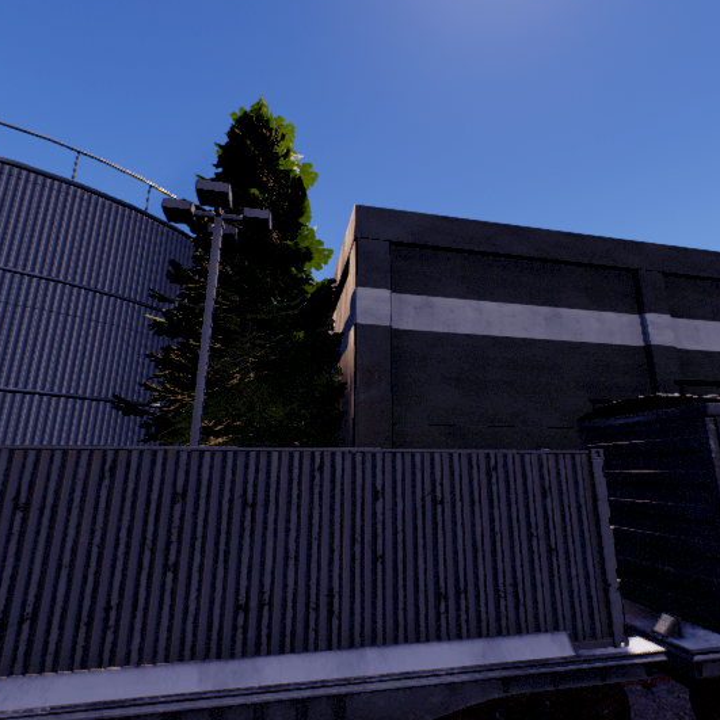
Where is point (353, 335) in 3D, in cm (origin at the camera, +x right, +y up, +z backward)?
(-15, 65, -1133)

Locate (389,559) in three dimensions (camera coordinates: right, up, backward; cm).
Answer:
(41, -261, -573)

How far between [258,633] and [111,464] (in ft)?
8.82

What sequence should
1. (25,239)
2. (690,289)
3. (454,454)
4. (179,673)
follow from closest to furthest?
(179,673) < (454,454) < (25,239) < (690,289)

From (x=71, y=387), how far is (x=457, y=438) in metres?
10.5

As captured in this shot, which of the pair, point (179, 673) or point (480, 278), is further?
point (480, 278)

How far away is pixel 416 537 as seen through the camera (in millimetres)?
5823

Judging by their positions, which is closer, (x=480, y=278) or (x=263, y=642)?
(x=263, y=642)

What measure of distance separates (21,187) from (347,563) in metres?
13.3

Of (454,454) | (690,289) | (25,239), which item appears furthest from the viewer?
(690,289)

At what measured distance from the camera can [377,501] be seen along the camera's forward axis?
19.2ft

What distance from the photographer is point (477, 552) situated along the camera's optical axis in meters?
5.91

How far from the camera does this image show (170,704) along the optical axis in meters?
4.79

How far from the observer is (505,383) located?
11792 millimetres

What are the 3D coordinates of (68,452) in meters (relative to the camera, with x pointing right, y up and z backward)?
(-3.51, -1.11, -5.41)

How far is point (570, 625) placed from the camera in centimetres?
592

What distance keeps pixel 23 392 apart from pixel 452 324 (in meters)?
11.2

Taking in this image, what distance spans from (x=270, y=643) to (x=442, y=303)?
9.04 m

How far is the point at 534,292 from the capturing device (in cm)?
1269

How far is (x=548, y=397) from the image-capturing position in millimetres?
11932

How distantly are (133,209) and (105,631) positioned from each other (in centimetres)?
1269

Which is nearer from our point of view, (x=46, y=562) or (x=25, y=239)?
(x=46, y=562)

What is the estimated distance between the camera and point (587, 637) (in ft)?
19.4
